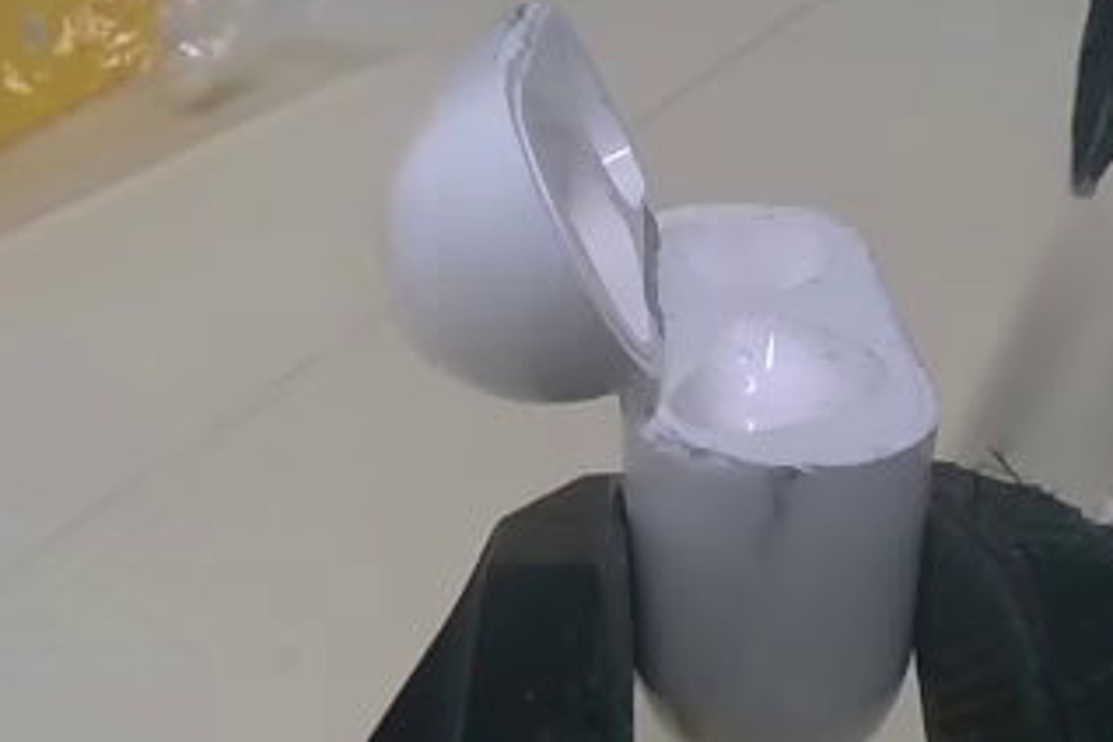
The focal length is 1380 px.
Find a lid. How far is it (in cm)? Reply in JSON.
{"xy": [526, 239], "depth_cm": 8.2}
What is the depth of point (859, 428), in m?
0.082
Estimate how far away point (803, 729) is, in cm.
8.9
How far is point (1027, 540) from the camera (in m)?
0.079
